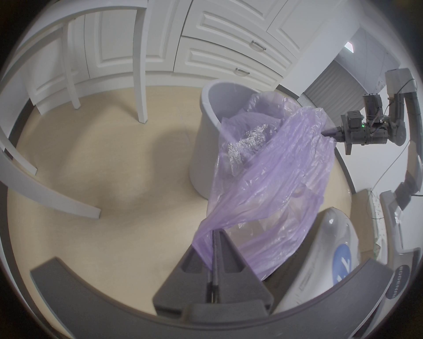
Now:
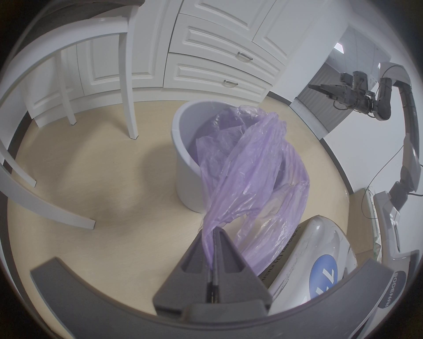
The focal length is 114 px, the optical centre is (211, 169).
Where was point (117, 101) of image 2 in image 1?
[125, 85]
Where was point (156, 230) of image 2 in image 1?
[167, 219]
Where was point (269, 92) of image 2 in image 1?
[279, 85]
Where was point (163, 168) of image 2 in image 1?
[174, 154]
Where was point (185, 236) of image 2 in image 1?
[198, 226]
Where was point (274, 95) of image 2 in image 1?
[283, 88]
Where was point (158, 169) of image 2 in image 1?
[170, 155]
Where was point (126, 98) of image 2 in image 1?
[138, 80]
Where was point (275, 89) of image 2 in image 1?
[285, 82]
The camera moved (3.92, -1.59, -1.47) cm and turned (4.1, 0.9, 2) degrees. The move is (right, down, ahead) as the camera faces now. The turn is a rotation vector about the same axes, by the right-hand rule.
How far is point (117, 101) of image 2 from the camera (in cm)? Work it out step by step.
In image 1: (125, 85)
Lens distortion: too large to triangulate
Estimated depth ≈ 42.4 cm
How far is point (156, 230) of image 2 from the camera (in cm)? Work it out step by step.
In image 1: (167, 219)
Lens distortion: too large to triangulate
Estimated depth ≈ 26.9 cm
